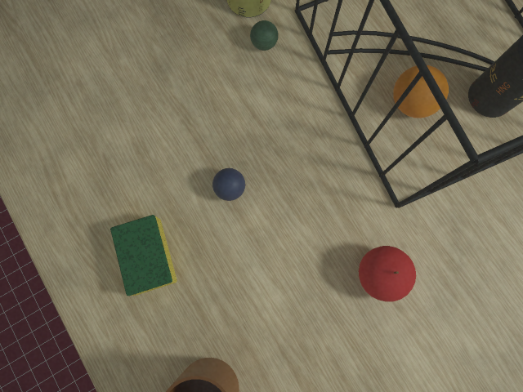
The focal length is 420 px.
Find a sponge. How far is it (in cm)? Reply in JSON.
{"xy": [143, 255], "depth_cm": 50.7}
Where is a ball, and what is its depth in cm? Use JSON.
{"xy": [264, 35], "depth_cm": 56.8}
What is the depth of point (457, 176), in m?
0.476
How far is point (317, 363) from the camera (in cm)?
51.4
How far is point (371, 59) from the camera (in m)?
0.601
